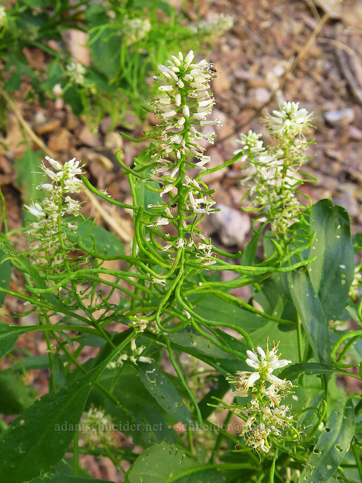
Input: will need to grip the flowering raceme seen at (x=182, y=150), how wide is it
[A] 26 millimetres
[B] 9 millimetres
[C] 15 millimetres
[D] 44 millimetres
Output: A
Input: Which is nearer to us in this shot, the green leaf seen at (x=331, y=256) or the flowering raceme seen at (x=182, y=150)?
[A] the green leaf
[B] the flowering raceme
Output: B
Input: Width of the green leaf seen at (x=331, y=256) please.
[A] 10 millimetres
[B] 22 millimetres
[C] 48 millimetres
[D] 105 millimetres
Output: B
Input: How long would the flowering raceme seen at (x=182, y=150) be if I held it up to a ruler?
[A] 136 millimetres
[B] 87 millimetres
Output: B
